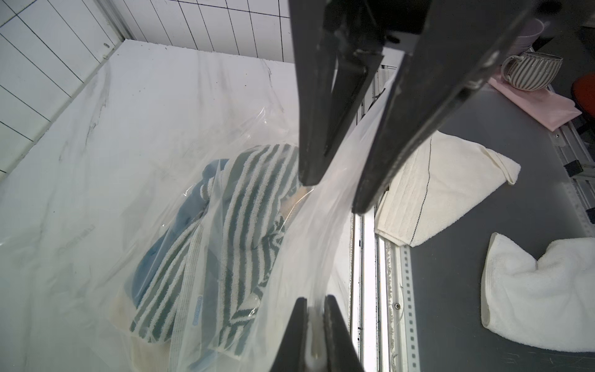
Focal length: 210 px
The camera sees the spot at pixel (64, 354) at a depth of 12 inches.
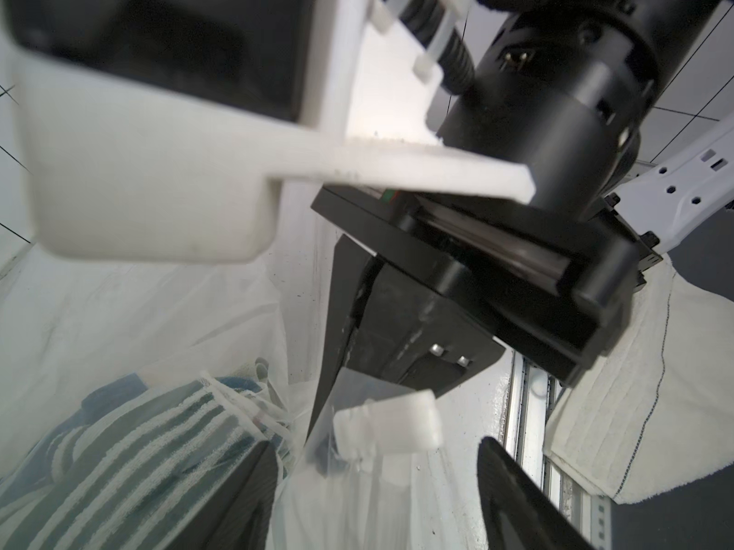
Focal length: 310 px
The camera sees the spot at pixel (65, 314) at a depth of 16 inches.
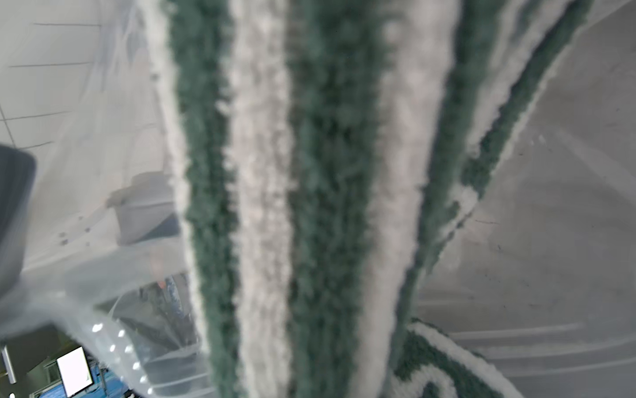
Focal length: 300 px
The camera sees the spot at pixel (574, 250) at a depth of 6 inches.
